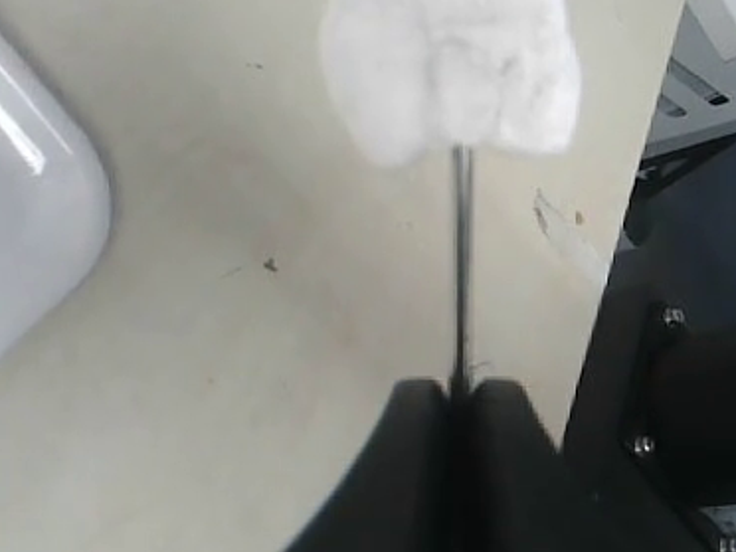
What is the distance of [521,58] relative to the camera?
0.345ft

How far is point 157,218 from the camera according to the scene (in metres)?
0.30

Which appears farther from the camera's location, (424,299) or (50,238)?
(424,299)

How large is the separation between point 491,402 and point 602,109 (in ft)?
1.45

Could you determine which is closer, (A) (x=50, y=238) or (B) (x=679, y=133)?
(A) (x=50, y=238)

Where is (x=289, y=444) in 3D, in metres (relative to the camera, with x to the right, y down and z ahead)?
(-0.024, 0.052, 0.313)

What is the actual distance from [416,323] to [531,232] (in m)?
0.10

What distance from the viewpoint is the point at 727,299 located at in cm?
260.4

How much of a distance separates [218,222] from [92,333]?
58 mm

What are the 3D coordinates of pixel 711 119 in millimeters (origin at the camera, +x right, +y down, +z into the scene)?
(621, -281, 1707)

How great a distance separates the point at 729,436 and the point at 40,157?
279mm

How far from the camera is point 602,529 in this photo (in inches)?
3.32

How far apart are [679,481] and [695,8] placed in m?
0.44

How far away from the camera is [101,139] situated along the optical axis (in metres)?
0.29

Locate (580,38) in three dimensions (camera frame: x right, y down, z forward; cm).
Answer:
(11.9, -13.3, 53.0)

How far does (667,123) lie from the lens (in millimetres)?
1733

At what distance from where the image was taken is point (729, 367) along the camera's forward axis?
39.5 centimetres

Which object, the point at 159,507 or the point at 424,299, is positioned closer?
the point at 159,507

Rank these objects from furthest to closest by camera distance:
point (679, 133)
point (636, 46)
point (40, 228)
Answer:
point (679, 133) > point (636, 46) > point (40, 228)

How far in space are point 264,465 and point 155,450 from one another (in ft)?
0.12

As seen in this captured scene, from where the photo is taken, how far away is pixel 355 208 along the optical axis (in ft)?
1.19

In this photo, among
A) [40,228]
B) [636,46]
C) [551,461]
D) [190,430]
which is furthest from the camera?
[636,46]

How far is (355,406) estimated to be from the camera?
33.6 centimetres
